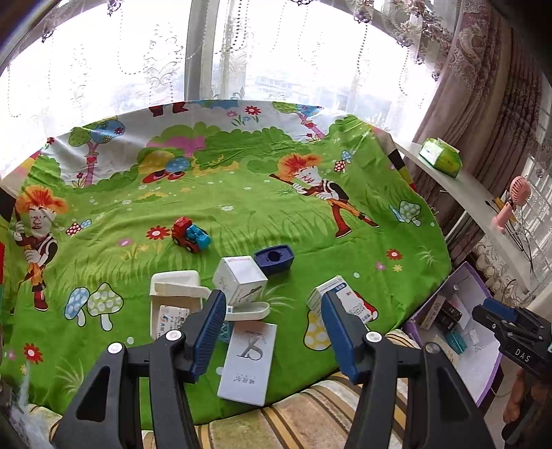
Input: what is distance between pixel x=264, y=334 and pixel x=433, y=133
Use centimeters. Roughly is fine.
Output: Best guess: 103 cm.
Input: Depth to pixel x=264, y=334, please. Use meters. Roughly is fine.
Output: The depth is 0.19 m.
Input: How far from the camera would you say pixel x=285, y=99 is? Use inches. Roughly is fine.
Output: About 22 in.
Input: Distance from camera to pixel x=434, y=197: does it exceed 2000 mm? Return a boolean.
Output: False
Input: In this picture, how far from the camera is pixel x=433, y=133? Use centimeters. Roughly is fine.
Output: It's 66 cm away.
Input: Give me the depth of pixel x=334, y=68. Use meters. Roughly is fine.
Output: Estimated at 0.51 m.
